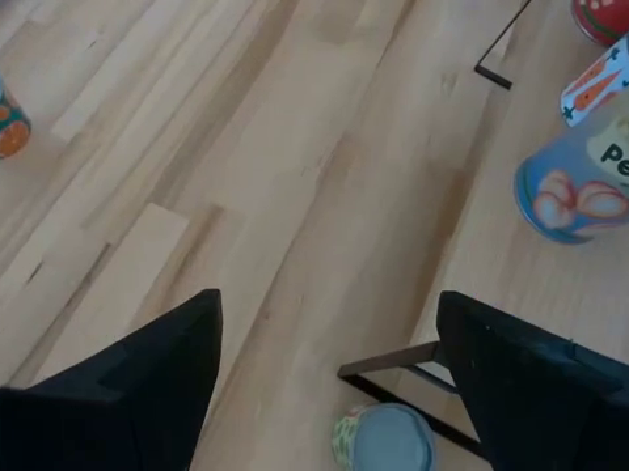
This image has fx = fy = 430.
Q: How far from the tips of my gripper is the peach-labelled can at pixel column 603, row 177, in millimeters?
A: roughly 193 millimeters
